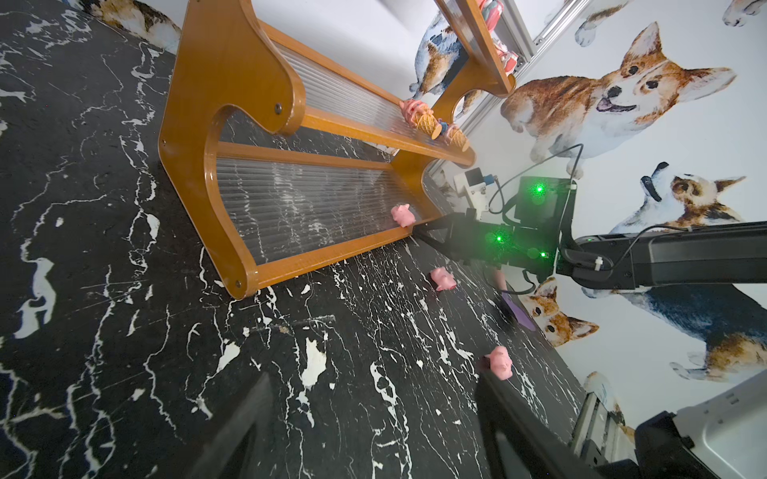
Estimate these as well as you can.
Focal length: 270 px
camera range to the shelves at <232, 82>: 19.2cm
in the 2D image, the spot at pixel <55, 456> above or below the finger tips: below
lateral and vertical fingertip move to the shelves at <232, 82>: 10.2cm to the left, 9.2cm up
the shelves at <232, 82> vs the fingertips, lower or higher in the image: higher
